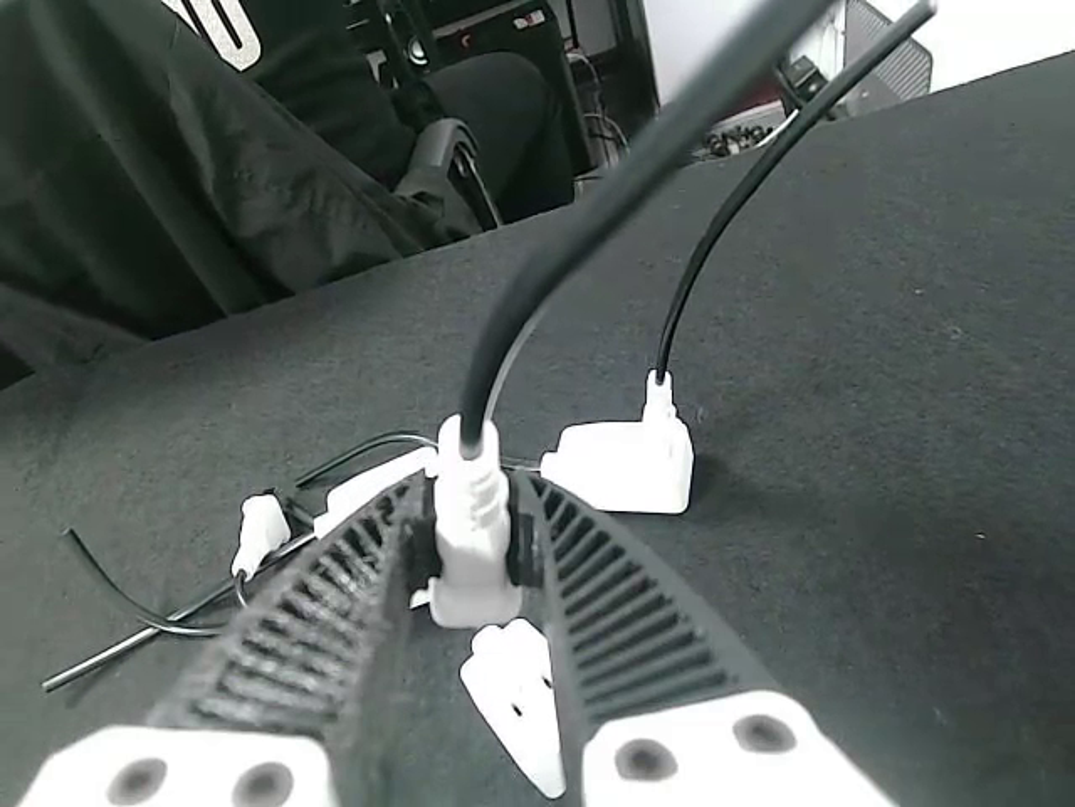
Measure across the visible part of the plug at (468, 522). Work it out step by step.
Real span ≈ 1.2 cm
Opposite edges: (435, 522), (509, 522)
Span in pixels = 509 − 435 = 74 px
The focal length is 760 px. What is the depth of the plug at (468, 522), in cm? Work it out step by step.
Depth = focal length × real span / span in pixels = 760 × 1.2 / 74 = 12.3 cm
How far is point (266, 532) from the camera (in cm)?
31.2
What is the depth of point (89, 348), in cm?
47.3
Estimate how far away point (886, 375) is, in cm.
28.1
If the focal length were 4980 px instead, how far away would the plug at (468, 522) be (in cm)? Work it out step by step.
Depth = focal length × real span / span in pixels = 4980 × 1.2 / 74 = 80.8 cm
